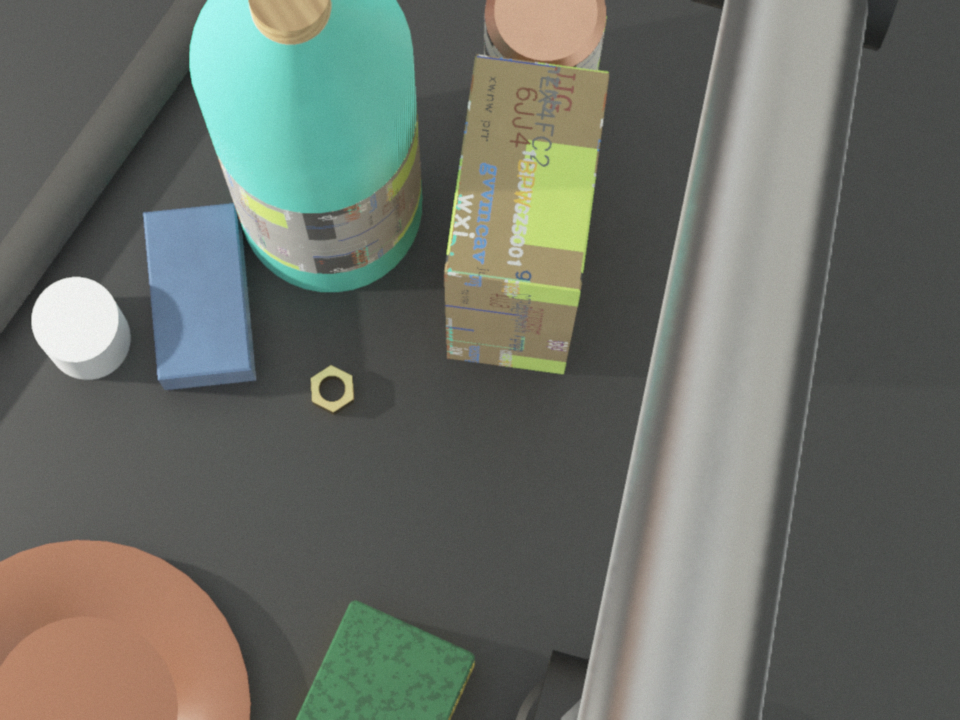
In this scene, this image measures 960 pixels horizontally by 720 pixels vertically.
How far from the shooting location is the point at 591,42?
3.715 feet

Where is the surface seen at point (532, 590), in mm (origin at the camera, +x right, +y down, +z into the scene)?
(25, 108, 1220)

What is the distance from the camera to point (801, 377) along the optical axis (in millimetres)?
745

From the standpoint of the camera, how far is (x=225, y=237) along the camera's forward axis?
122.1cm

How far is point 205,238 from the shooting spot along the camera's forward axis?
122.1cm

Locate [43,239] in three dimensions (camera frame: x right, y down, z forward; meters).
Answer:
(-0.205, -0.057, 1.226)

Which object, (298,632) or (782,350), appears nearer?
(782,350)

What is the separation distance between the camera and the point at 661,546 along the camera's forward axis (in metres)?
0.692

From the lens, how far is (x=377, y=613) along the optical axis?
1.179m

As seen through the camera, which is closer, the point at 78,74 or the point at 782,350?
the point at 782,350

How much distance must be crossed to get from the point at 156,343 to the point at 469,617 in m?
0.194

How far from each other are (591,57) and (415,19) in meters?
0.156

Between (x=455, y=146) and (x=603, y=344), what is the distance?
0.395 feet

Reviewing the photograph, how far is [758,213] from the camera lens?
2.528 ft

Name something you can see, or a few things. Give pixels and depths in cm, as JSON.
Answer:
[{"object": "bottle", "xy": [314, 132], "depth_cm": 100.4}, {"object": "box", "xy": [522, 212], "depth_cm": 106.5}]

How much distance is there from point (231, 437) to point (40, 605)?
0.388 feet

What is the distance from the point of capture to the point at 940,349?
4.077 feet
